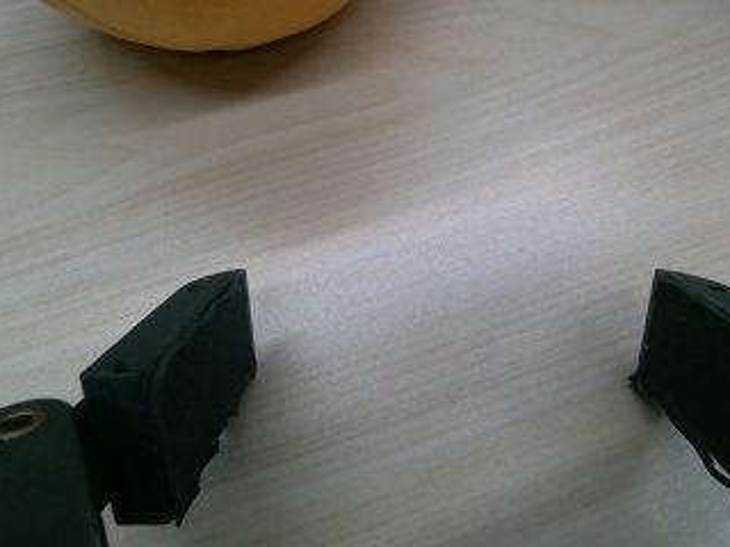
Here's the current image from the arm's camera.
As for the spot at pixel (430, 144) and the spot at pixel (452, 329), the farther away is the spot at pixel (430, 144).
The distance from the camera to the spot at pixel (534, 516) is 9 cm.
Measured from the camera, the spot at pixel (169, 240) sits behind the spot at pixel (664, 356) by 5 cm.
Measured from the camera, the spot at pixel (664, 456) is 9 cm away.
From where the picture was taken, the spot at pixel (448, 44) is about 15 cm away.
